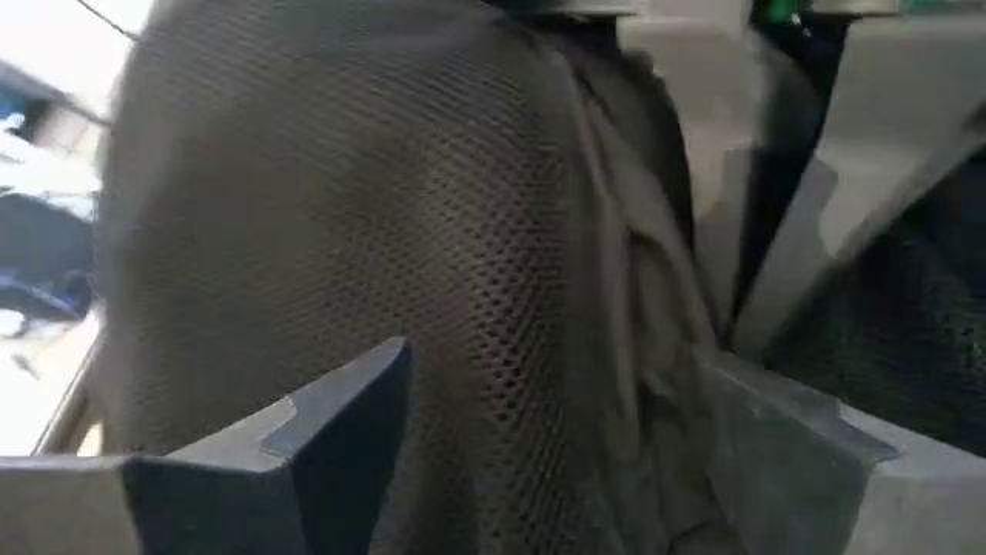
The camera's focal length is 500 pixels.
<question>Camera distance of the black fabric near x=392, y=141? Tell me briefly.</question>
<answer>Depth: 12.0 centimeters.</answer>
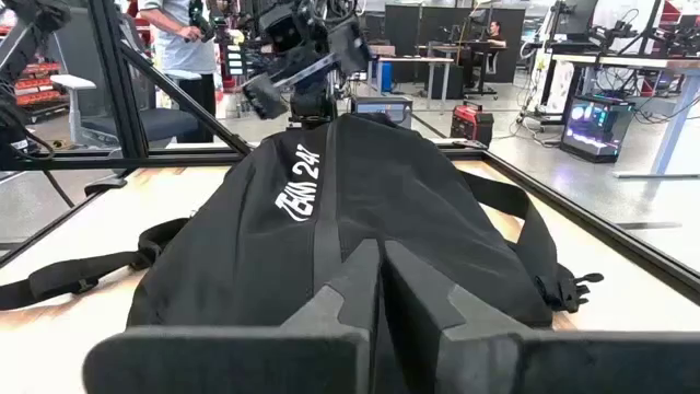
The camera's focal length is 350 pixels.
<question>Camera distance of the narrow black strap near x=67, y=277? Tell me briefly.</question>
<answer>Depth: 34.6 centimeters.</answer>
